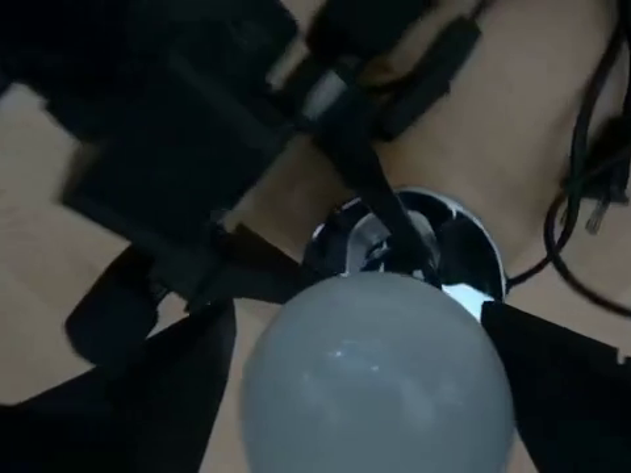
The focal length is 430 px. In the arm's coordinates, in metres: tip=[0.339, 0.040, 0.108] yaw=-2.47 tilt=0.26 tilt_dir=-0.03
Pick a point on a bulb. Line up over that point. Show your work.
Bulb: at (375, 386)
Spot straight below the gripper: (359, 310)
Gap right in the image ≈ 0.006 m
Gap up in the image ≈ -0.005 m
Image right, in the arm's axes = (cos(yaw), sin(yaw)) = (cos(-2.47), sin(-2.47)) = (-0.783, -0.622)
Image up, in the arm's axes = (-sin(yaw), cos(yaw)) = (0.622, -0.783)
Move = gap right * image right + gap up * image up = 0.006 * (-0.783, -0.622) + (-0.005) * (0.622, -0.783) = (-0.008, 0.000) m
Target = tip + move = (0.339, 0.040) + (-0.008, 0.000) = (0.331, 0.040) m
Length of the move = sqrt((-0.008)^2 + 0.000^2) = 0.008 m
Lined up already (within 0.02 m)? 0.008 < 0.02, so yes
